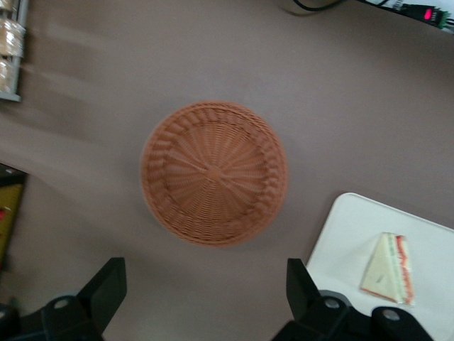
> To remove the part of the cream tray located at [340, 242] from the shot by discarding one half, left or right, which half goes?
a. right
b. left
a.
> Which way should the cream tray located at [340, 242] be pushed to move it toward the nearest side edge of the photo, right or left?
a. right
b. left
a.
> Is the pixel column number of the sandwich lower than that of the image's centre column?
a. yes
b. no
b.
